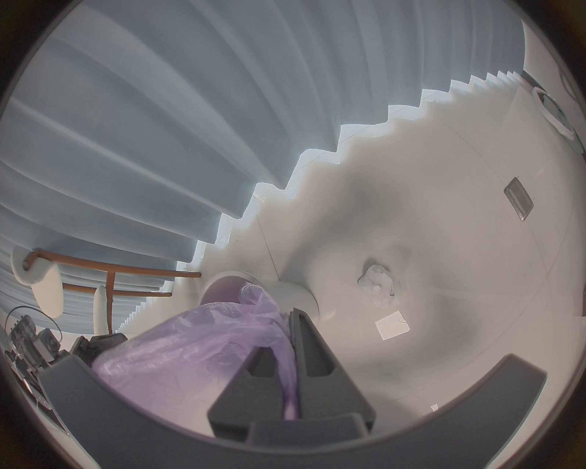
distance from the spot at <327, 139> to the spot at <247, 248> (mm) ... 464
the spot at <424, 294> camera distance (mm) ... 301
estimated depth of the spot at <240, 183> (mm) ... 519
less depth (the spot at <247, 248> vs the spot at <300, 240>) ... spot at <300, 240>
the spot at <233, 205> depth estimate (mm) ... 524
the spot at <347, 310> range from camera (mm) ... 377
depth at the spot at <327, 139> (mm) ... 439
